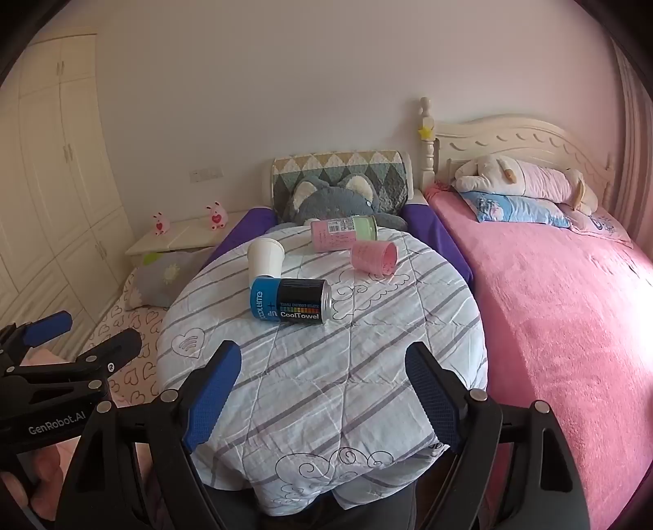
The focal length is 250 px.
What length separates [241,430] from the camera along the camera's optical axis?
0.802 feet

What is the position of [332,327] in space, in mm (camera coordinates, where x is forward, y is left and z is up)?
(366, -15, -70)

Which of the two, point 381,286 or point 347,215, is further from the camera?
point 347,215

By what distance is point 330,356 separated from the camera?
32.3 cm

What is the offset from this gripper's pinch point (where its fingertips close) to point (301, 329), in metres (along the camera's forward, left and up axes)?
(0.238, 0.031, -0.037)

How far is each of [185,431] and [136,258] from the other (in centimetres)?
182.7

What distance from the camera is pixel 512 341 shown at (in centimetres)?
46.7

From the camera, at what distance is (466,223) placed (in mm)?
899

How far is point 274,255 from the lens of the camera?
44.9 centimetres

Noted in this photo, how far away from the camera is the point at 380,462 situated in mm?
211

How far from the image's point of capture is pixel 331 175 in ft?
3.725

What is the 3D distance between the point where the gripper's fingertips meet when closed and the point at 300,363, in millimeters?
204

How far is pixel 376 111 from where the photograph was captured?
3.521 ft

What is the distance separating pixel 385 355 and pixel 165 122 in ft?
5.915

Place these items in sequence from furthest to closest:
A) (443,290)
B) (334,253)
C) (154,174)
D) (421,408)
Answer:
(154,174) → (334,253) → (443,290) → (421,408)

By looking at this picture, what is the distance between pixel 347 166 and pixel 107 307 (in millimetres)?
2007

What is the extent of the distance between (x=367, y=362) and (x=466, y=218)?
36.29 inches

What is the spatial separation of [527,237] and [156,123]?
2183mm

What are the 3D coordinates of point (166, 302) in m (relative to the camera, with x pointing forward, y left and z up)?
(1.103, 0.786, -0.116)

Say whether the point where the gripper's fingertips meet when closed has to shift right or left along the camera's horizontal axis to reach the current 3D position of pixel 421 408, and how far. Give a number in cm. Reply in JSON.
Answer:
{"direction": "right", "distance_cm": 11.1}

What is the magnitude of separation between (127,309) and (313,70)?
1.668 metres

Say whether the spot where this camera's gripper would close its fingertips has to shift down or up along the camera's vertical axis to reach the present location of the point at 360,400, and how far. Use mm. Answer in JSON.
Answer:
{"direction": "down", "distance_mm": 102}

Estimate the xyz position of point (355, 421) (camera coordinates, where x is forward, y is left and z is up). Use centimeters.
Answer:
(24.2, -3.6, -15.5)

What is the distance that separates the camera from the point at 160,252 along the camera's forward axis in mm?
1304

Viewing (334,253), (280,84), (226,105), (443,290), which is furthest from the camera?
(226,105)

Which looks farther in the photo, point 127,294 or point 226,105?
point 127,294

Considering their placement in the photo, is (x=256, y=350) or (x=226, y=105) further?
(x=226, y=105)
